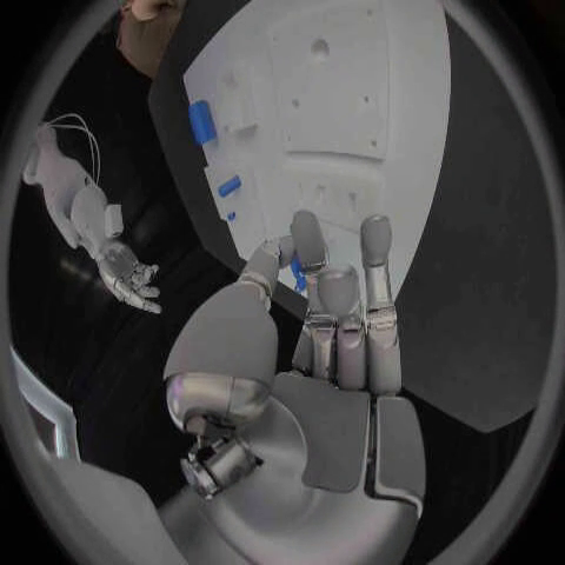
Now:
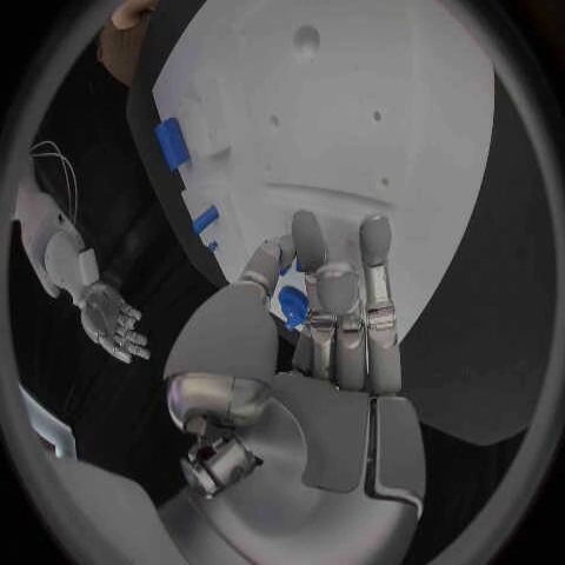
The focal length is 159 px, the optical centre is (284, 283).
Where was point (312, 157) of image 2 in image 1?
[322, 129]
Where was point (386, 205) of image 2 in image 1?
[377, 162]
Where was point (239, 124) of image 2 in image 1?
[266, 106]
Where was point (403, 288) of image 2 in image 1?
[397, 234]
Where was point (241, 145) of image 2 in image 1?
[267, 123]
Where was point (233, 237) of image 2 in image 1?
[252, 204]
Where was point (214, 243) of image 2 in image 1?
[233, 213]
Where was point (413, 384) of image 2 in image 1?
[415, 348]
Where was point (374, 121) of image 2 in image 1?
[364, 103]
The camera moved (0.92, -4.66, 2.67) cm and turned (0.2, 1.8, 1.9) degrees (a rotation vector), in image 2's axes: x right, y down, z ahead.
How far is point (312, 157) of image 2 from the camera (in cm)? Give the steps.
Same point in image 1: (322, 129)
Lens distortion: too large to triangulate
Depth by eye ≈ 9.2 cm
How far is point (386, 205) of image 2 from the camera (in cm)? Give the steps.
Same point in image 1: (377, 162)
Lens distortion: too large to triangulate
Depth by eye ≈ 8.7 cm
